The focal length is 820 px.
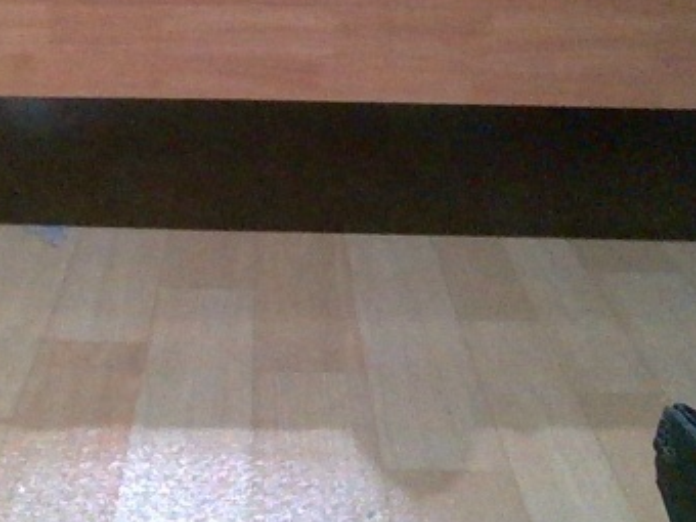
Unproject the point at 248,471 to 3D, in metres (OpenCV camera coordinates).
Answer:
(-0.099, 0.209, 0.804)

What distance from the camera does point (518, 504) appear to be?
798mm

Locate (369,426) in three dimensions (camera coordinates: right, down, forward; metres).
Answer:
(0.021, 0.175, 0.873)

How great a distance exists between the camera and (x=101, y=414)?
2.787ft

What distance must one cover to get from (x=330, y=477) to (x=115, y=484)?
0.210 meters

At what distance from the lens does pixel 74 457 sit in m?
0.795

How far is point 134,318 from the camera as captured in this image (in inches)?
39.01

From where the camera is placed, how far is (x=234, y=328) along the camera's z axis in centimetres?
99.2

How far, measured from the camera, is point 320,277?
1.091 metres

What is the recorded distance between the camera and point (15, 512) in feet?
2.383

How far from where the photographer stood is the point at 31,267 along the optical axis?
106.2cm

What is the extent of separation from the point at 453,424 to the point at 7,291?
0.580m

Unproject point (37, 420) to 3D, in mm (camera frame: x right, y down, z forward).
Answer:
(-329, 171, 833)

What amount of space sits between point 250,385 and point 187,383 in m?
0.071

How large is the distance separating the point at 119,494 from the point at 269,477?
0.478ft

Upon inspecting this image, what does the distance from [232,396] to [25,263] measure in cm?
38.4

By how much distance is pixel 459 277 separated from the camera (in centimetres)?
111.4

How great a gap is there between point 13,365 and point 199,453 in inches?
10.18
